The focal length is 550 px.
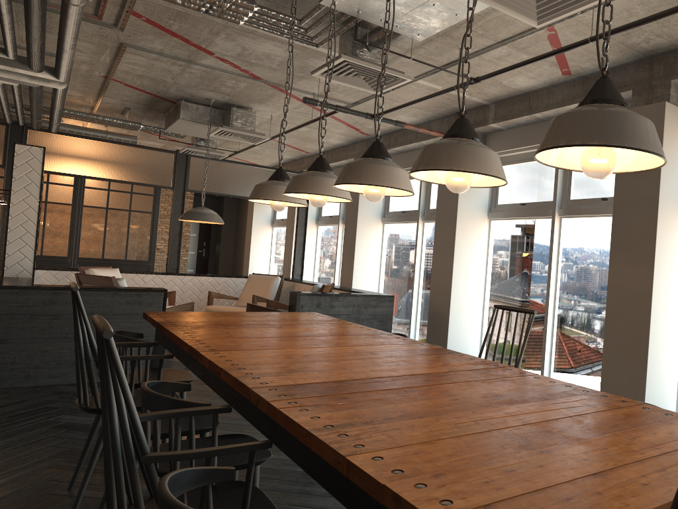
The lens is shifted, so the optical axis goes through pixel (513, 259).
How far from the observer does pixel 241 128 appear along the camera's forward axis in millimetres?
7101

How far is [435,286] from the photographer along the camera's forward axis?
6.75 metres

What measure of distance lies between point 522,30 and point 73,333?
452 cm

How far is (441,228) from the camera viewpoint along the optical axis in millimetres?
6740

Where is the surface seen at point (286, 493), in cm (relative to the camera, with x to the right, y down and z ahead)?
(-118, 121, 286)

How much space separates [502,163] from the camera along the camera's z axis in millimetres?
6797

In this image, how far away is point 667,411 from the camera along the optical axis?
75.5 inches

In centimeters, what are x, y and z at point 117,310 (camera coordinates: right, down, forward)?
(-351, 45, 489)

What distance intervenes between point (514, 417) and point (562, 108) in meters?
4.31

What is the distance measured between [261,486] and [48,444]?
1494 mm

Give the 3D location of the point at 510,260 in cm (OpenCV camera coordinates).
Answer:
(-3, 1, 655)

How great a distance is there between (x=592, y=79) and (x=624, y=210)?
1389 mm

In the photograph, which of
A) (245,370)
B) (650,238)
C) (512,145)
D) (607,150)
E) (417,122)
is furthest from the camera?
(417,122)

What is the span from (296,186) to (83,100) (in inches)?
266

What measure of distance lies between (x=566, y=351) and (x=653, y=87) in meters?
2.74

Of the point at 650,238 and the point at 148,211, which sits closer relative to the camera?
the point at 650,238

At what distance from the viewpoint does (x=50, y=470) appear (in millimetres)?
2930

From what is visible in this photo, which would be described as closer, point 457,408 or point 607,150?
point 607,150

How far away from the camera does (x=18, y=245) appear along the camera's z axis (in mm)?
5316

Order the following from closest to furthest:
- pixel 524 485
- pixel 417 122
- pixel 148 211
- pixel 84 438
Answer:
1. pixel 524 485
2. pixel 84 438
3. pixel 417 122
4. pixel 148 211

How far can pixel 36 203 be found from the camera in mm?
5392

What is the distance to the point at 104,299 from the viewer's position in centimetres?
482

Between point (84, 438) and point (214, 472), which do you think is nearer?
point (214, 472)
